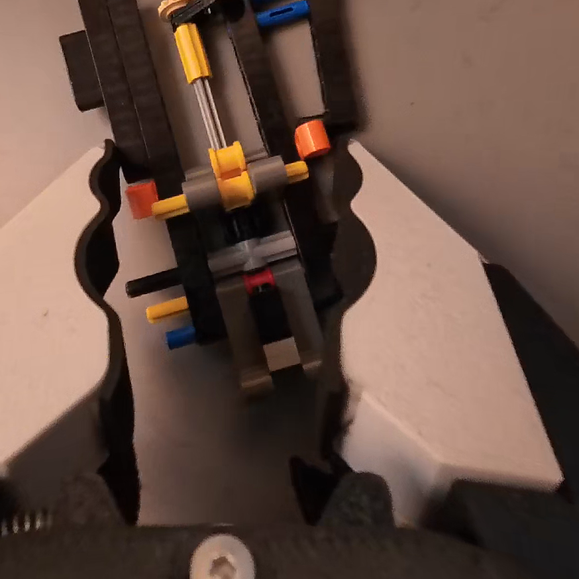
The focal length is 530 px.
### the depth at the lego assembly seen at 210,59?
5.9 in

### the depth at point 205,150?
6.0 in

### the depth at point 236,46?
5.6 in

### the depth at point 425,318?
3.4 in

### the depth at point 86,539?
2.1 in

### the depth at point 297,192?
5.7 in

